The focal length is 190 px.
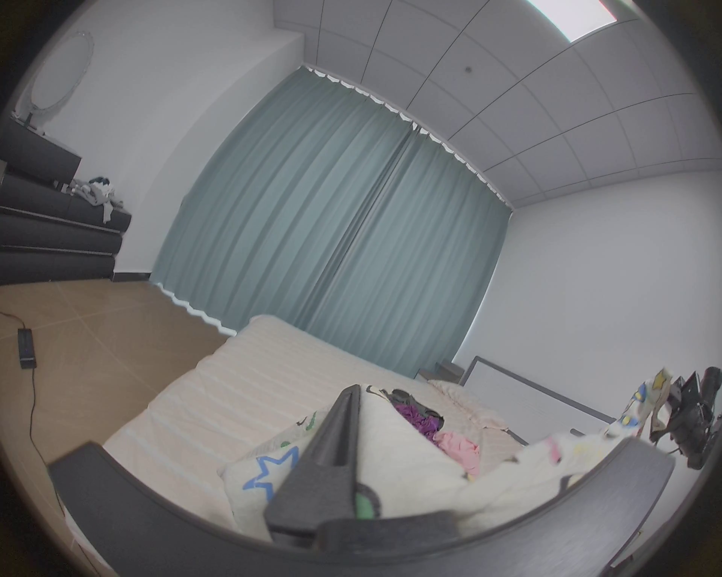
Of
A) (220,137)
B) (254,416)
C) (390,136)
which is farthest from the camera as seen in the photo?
(390,136)

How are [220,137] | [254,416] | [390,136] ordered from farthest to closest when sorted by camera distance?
[390,136] → [220,137] → [254,416]

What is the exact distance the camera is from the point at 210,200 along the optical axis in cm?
142.4

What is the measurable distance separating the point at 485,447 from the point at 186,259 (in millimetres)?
2627

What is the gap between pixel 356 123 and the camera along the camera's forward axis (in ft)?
5.411

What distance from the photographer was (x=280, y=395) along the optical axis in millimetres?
582

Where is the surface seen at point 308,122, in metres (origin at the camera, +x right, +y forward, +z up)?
(-0.516, 1.545, 1.651)

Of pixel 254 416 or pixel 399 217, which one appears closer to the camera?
pixel 254 416

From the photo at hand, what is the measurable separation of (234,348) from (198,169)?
1.762 metres

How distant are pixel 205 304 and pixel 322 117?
2.150 m

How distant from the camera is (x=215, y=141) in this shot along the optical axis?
4.155ft

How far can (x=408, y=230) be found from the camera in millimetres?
1846

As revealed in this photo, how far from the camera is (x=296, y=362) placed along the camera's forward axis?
88.5cm

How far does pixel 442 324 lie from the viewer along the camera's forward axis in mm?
2020

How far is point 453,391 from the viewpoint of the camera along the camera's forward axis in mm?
1436

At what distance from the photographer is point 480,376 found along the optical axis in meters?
1.630

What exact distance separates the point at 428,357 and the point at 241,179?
2600 mm

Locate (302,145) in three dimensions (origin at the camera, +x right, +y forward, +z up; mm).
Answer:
(-551, 1561, 1358)

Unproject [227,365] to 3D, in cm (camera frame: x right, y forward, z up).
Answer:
(-45.7, 56.7, -26.8)

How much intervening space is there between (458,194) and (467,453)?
2348 mm

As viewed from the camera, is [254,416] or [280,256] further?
[280,256]

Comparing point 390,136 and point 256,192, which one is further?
point 390,136

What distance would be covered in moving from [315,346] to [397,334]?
91.8cm
